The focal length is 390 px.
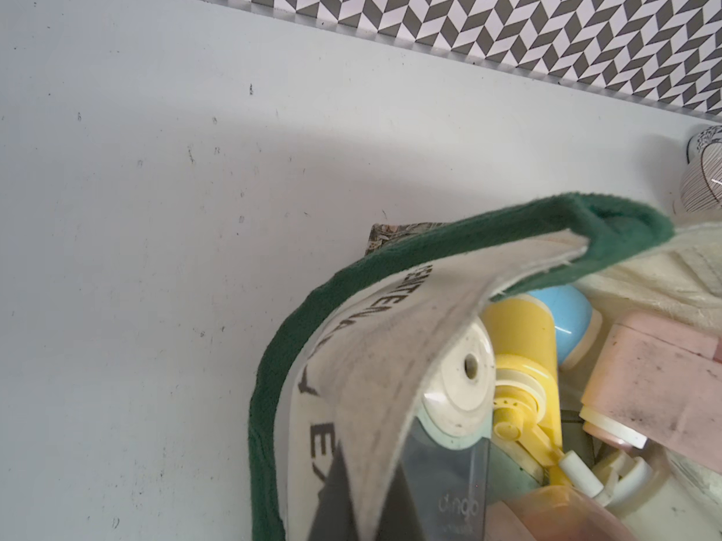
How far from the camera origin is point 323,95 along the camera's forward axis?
422 millimetres

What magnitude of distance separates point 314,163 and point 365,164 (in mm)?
55

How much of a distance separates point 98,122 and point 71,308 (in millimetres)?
163

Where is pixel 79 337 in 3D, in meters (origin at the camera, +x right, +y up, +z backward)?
(-0.201, -0.045, -0.261)

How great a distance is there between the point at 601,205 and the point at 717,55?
0.650 meters

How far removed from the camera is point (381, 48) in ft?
1.581

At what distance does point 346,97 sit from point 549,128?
272 mm

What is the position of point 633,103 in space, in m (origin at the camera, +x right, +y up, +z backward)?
(0.396, 0.233, -0.612)

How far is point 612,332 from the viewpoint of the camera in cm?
26.9

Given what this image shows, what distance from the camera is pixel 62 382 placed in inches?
9.76

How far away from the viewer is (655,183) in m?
0.562

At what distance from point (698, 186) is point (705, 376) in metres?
0.419

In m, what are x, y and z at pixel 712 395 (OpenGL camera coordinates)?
(0.191, -0.063, -0.237)

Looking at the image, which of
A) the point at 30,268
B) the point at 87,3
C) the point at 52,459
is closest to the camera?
the point at 52,459

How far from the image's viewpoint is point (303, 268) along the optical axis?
0.343m

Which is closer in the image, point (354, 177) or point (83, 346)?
point (83, 346)

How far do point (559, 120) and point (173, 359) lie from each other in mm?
533

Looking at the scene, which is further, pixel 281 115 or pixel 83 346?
pixel 281 115

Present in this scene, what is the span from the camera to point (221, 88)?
0.380 metres

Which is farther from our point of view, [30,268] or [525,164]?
[525,164]

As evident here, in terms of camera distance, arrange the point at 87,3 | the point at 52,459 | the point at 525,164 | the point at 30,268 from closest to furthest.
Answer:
the point at 52,459, the point at 30,268, the point at 87,3, the point at 525,164

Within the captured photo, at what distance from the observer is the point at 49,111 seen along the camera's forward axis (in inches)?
12.17

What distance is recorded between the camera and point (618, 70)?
55.9cm
